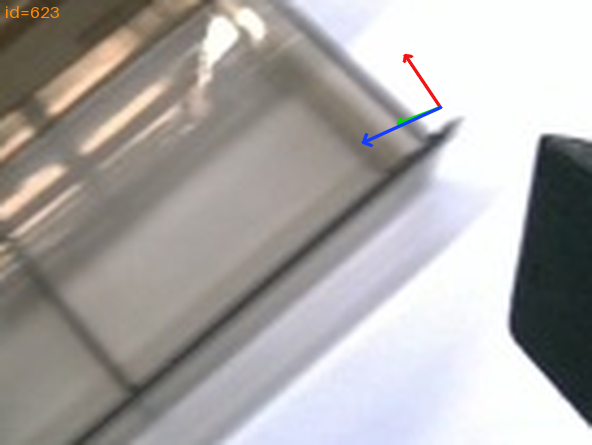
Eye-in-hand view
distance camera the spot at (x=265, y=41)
Approximately 21.2cm.

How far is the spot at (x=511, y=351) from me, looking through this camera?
Approximately 19.4cm.

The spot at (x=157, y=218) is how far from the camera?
Approximately 19.9cm.

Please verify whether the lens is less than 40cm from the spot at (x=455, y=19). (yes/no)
Yes.

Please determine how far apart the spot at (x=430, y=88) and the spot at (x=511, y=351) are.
Approximately 5.7cm.

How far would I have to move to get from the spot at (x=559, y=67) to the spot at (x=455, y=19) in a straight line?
Approximately 2.4cm.

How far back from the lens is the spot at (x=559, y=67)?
Approximately 21.2cm.

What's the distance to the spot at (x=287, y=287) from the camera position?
Approximately 19.6cm.

